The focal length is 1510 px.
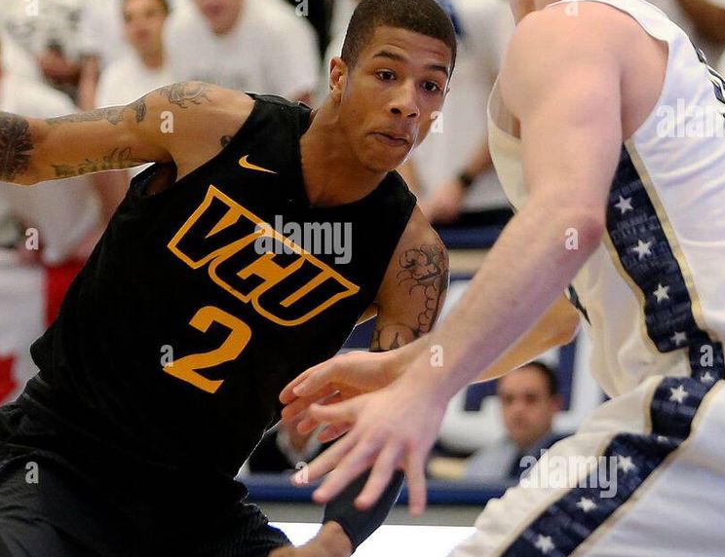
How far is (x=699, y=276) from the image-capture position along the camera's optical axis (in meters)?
2.83

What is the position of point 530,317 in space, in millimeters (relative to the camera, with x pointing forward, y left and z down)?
(2511, -277, 65)

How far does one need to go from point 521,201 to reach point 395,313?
0.85m

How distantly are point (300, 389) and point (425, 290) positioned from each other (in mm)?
855

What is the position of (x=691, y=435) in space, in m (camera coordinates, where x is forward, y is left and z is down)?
(2.72, -0.59, 0.28)

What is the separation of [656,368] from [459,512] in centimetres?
225

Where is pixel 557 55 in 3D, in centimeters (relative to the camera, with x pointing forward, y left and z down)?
(269, -34, -39)

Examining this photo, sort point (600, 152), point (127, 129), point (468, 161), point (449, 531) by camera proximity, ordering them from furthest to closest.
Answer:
point (468, 161) > point (449, 531) > point (127, 129) > point (600, 152)

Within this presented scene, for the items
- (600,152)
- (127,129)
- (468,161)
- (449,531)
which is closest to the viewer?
(600,152)

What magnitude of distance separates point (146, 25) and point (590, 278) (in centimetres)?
477

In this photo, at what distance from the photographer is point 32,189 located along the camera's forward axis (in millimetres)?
7016

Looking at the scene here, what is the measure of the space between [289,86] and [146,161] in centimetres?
336

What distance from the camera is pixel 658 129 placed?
9.24ft

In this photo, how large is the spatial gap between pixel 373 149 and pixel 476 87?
332 centimetres

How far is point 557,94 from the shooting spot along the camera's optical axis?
2.63 meters

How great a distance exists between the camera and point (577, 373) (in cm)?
663

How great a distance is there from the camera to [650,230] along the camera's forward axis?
284 cm

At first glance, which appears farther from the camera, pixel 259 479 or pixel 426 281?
pixel 259 479

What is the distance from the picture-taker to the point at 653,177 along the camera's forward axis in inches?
111

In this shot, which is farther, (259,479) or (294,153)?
(259,479)

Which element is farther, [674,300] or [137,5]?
[137,5]

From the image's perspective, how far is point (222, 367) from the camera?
3.81m

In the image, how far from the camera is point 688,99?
2.86 m
